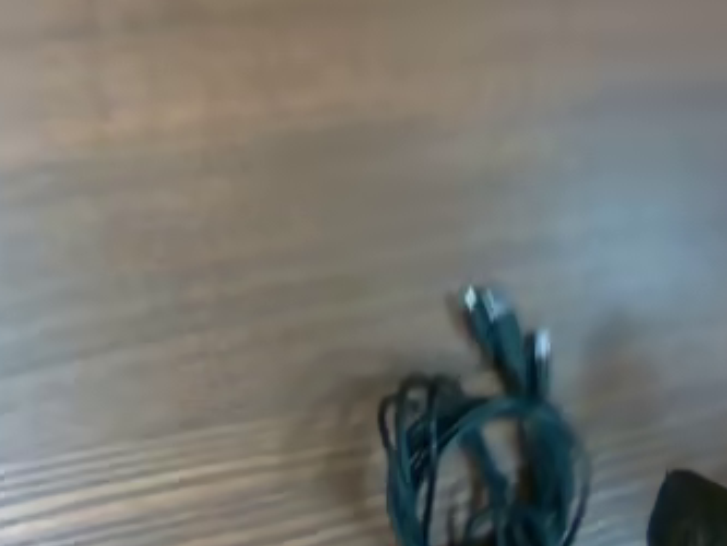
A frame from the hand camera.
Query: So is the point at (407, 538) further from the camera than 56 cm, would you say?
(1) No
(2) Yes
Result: (1) No
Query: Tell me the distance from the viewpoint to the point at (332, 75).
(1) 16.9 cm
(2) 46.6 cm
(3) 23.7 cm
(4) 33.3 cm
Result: (4) 33.3 cm
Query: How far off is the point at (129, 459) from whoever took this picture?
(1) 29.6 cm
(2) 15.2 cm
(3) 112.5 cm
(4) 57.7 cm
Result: (1) 29.6 cm
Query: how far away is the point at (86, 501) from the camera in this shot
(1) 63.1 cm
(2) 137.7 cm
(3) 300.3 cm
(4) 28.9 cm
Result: (4) 28.9 cm
